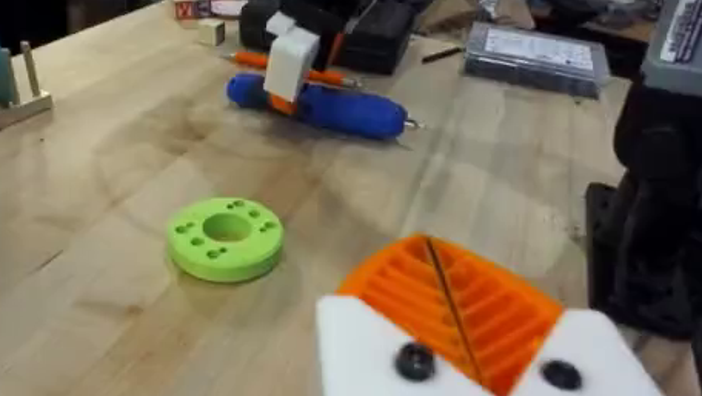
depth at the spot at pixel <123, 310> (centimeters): 36.4
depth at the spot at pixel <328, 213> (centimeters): 49.8
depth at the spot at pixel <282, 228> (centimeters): 46.9
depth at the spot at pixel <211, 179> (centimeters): 51.6
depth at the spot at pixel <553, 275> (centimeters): 47.3
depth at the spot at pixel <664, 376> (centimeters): 39.6
